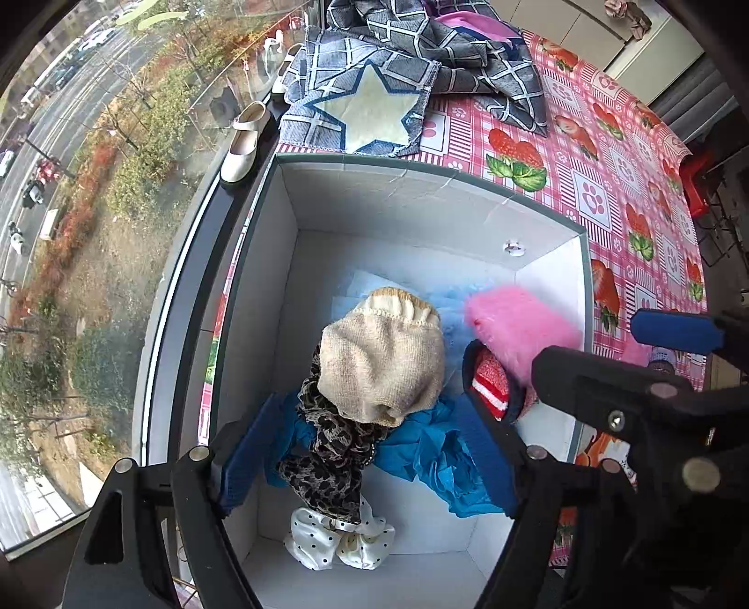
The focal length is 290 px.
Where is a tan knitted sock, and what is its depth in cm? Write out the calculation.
Location: (380, 356)
Endpoints: (320, 353), (443, 359)
Apparent span = sqrt((443 - 320)**2 + (359 - 353)**2) = 123 px
True span ~ 5.8 cm
Depth = focal length * true span / apparent span = 290 * 5.8 / 123 = 13.7 cm
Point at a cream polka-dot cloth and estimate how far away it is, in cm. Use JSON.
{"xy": [318, 538], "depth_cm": 15.0}
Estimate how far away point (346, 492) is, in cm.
16.0
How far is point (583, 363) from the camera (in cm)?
6.0
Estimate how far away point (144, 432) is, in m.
0.52
